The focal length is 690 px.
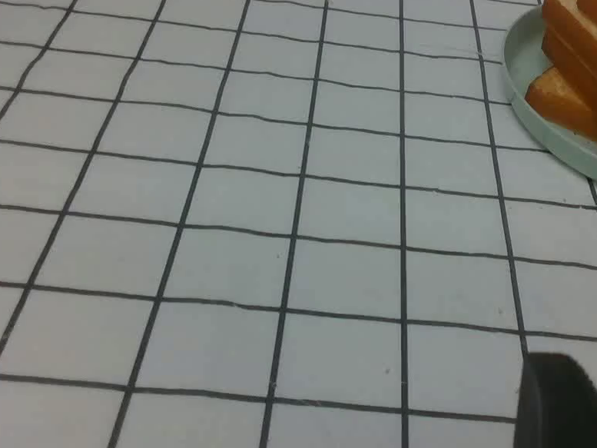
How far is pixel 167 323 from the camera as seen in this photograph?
0.843ft

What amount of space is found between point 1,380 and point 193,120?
0.504 ft

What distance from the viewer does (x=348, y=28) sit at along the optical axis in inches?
16.39

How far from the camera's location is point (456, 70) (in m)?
0.391

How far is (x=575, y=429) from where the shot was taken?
89 millimetres

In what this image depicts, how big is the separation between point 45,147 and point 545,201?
228mm

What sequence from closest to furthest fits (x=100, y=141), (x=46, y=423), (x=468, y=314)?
1. (x=46, y=423)
2. (x=468, y=314)
3. (x=100, y=141)

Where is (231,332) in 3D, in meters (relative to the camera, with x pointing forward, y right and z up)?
(0.255, -0.024, -0.039)

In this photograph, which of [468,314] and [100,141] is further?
[100,141]

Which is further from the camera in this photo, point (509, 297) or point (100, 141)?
point (100, 141)

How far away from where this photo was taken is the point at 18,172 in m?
0.309

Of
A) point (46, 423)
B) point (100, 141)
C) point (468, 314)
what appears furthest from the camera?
point (100, 141)

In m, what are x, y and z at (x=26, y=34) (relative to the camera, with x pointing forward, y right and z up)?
(0.387, -0.144, 0.101)

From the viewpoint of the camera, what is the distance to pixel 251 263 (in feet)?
0.915

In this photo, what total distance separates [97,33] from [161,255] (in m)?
0.172

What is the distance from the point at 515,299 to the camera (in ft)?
0.894

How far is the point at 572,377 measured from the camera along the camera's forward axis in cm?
10.0

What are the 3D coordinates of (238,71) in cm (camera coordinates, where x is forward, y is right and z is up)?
(37.5, -3.2, 8.1)

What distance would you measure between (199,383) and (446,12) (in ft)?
0.994

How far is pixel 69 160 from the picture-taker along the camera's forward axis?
317mm

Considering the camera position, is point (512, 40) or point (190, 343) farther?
point (512, 40)

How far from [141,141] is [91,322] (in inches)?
4.07

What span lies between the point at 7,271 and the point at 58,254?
0.018m
